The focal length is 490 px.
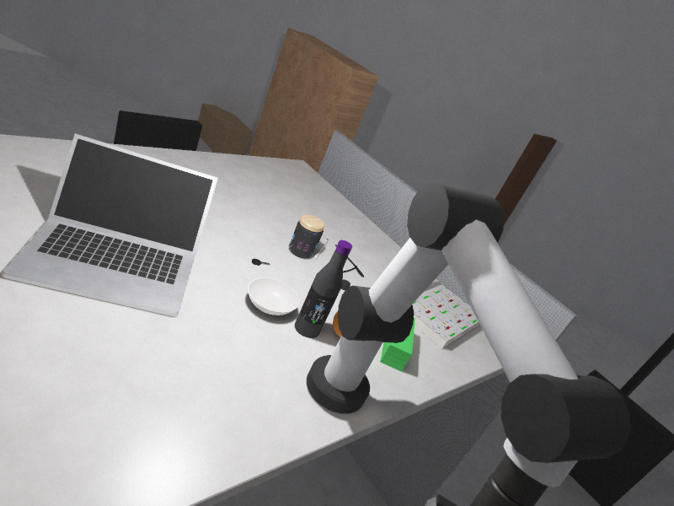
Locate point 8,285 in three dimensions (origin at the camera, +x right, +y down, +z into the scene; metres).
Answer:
(-0.588, 0.058, 0.876)

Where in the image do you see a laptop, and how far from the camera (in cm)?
(119,229), 109.2 cm

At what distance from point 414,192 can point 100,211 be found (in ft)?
3.368

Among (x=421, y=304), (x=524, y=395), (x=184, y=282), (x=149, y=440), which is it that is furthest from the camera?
(x=421, y=304)

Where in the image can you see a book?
(443,316)

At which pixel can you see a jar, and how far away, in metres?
(307, 236), 1.296 metres

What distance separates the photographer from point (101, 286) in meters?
0.943

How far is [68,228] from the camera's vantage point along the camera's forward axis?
104.7cm

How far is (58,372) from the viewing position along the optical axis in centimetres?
76.9

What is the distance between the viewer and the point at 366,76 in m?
2.123

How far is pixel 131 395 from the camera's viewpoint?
783mm

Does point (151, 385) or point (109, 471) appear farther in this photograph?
point (151, 385)

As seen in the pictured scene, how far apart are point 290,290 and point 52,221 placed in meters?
0.533

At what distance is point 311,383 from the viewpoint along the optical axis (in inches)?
36.43

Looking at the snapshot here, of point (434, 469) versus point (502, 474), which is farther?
point (434, 469)

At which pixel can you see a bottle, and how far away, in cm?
[323,293], 100.9 cm

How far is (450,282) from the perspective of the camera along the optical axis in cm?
163.4

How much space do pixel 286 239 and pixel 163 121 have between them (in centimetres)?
107.3

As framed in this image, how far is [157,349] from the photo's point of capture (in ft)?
2.891

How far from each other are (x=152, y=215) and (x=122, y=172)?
11.4 cm

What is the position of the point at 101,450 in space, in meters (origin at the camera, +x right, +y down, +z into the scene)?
(-0.333, 0.279, 0.692)
